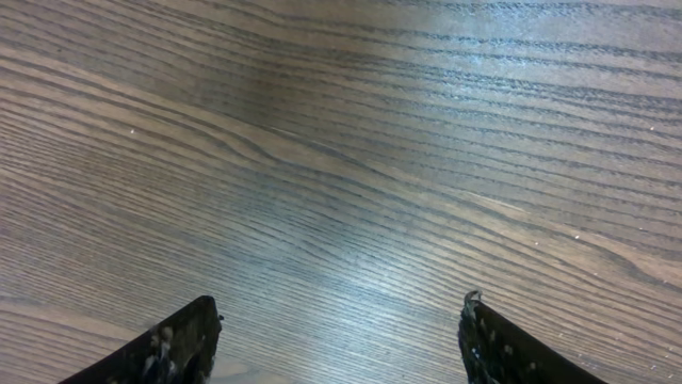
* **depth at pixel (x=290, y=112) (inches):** 6
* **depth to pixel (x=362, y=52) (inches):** 6
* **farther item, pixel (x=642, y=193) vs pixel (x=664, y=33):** pixel (x=642, y=193)
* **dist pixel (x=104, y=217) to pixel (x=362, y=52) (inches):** 7
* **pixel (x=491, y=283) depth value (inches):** 7
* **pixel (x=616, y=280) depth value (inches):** 7
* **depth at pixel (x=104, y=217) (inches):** 8
